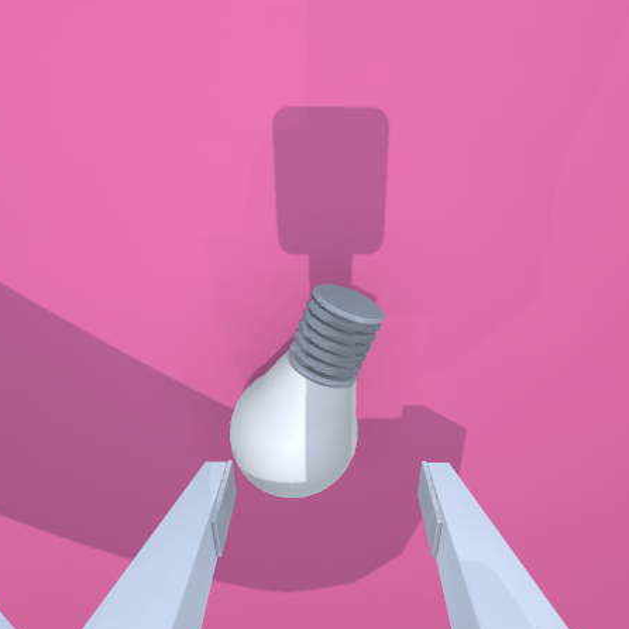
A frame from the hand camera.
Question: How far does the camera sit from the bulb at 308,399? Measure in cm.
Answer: 14.1 centimeters.

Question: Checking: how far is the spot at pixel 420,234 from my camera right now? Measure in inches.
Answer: 6.2 inches, roughly.

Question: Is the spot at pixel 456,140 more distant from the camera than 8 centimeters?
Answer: yes

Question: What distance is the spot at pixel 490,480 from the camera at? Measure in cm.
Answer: Roughly 20.9 centimeters.

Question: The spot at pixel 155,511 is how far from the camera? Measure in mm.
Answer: Its depth is about 210 millimeters.

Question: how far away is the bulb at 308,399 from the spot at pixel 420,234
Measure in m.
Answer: 0.072 meters or so.

